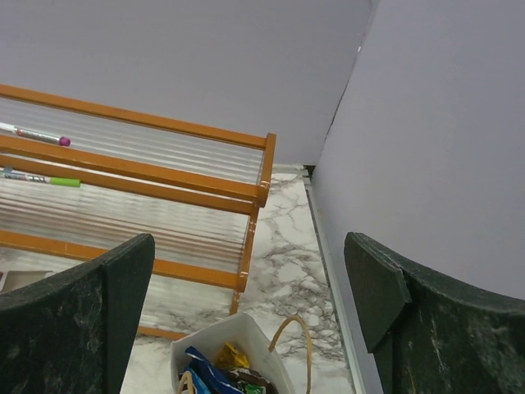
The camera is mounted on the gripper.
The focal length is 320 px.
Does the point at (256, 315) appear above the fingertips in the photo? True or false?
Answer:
false
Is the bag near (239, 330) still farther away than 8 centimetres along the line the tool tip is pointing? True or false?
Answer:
false
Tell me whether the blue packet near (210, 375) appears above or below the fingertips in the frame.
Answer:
below
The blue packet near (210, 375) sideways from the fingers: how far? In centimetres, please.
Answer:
4.9 centimetres to the left
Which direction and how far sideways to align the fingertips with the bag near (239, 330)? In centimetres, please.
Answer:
2.1 centimetres to the left
